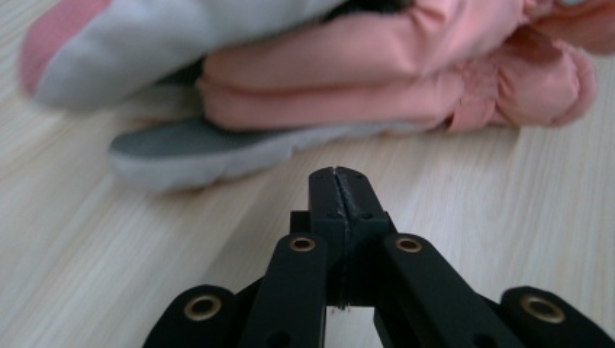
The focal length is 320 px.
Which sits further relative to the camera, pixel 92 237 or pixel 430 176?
pixel 430 176

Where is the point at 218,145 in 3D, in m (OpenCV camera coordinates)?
(-0.035, -0.011, 0.123)

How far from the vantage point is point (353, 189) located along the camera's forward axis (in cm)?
9.3

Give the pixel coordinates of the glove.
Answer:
[377, 80]

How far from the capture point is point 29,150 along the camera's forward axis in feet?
0.432

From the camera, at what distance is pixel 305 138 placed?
0.135 meters

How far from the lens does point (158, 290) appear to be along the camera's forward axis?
0.387ft

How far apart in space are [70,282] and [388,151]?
0.142m

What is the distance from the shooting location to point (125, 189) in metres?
0.131

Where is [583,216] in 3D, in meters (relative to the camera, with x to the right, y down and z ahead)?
(0.137, 0.021, 0.155)

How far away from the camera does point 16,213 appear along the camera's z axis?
0.122 meters

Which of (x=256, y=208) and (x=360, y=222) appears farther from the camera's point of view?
(x=256, y=208)

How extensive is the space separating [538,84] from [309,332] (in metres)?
0.147

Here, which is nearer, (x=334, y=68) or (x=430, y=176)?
(x=334, y=68)

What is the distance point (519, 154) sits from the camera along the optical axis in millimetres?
164

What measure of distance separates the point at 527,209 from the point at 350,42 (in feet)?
0.399

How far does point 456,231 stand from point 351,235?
87 mm

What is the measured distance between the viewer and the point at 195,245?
0.126 metres
